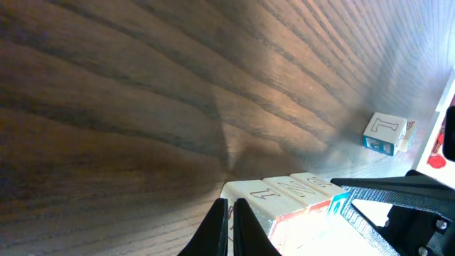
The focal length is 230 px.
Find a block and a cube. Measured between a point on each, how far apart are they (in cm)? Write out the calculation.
Block: at (384, 132), depth ≈ 22.8 cm
Cube: at (328, 188), depth ≈ 14.2 cm
Difference across the image ≈ 9.9 cm
Depth difference = 22.8 − 14.2 = 8.6 cm
Straight-line distance = √(difference across the image² + depth difference²) = √(9.9² + 8.6²) = 13.1 cm
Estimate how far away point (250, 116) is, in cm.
10.7
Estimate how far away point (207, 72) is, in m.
0.083
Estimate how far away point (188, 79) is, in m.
0.078
